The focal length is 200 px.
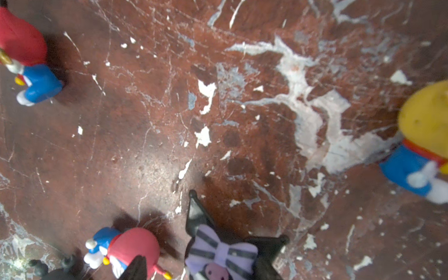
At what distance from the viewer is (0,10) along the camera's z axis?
0.300 feet

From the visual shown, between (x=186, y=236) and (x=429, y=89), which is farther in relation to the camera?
(x=186, y=236)

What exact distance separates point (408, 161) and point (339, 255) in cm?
5.8

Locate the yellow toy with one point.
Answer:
[439,126]

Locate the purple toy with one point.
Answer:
(215, 276)

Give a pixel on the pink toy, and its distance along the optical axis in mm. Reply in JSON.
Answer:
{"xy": [129, 249], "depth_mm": 103}

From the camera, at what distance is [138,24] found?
0.360 feet

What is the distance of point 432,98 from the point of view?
8.7 centimetres

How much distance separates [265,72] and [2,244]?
24.0 centimetres

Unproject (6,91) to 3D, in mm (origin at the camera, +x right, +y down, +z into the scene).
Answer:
(-153, -32, 122)

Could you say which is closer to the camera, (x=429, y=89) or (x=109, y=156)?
(x=429, y=89)

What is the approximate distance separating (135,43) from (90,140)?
65 millimetres

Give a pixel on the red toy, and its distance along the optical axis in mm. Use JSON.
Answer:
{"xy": [16, 49], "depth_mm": 93}

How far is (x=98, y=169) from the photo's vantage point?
0.406ft

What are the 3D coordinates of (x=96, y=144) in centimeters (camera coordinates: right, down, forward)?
(-8.5, 0.3, 12.2)

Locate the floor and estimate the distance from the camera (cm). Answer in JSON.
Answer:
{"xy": [135, 126], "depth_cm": 11.8}

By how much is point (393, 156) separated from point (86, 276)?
0.206 meters

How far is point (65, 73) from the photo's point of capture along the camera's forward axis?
11.7 centimetres

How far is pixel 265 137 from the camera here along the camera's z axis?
11.2 cm

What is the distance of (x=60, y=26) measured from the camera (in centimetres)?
11.3

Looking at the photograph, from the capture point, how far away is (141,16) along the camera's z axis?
109mm
